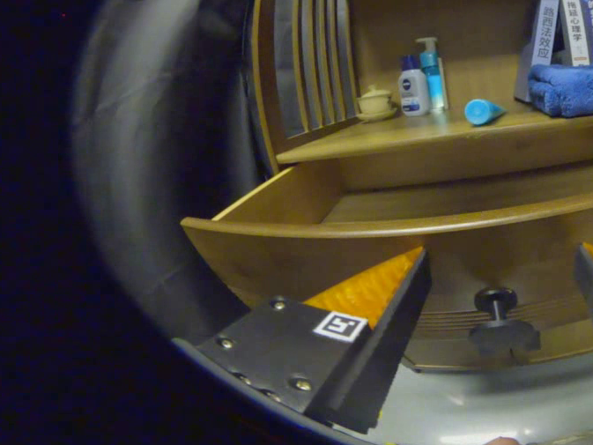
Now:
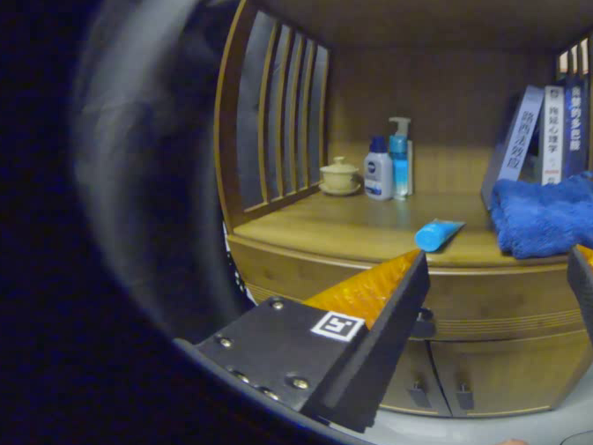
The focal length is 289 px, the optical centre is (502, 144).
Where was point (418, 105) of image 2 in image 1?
[441, 29]
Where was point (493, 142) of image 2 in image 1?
[519, 48]
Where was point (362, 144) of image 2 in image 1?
[393, 70]
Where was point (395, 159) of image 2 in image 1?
[428, 73]
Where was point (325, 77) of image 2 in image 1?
[347, 20]
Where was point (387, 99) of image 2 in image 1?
[409, 29]
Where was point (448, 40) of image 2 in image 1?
out of view
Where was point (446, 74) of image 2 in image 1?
out of view
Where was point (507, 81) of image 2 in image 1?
out of view
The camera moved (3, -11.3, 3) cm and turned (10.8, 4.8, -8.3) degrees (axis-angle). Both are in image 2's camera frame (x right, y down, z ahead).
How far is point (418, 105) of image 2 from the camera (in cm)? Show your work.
Same point in image 1: (441, 29)
Lens distortion: too large to triangulate
Depth by eye ≈ 61.9 cm
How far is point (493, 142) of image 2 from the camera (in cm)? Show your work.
Same point in image 1: (519, 48)
Lens distortion: too large to triangulate
Depth by eye ≈ 64.6 cm
